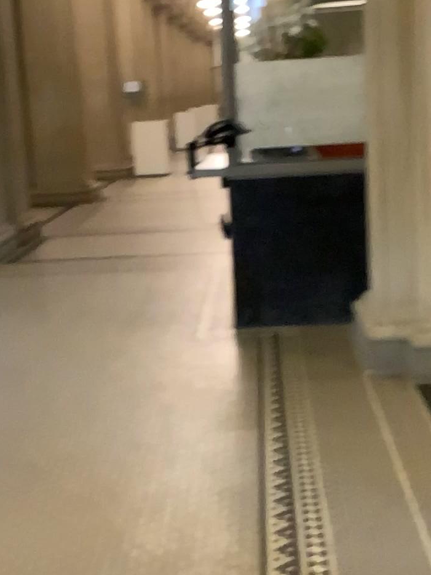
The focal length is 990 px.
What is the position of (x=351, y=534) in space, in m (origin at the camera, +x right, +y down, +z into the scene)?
(0.43, 0.78, 3.16)

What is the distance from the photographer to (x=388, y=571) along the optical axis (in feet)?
9.59

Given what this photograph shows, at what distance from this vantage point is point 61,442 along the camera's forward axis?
412cm

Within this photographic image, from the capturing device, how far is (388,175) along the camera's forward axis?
15.8 ft

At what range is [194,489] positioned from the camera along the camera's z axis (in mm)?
3575

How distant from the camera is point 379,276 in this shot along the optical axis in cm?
487

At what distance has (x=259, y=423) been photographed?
13.8ft

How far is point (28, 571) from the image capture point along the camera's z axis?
3.01 metres

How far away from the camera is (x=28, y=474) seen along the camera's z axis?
378 cm

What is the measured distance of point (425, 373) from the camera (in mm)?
4735
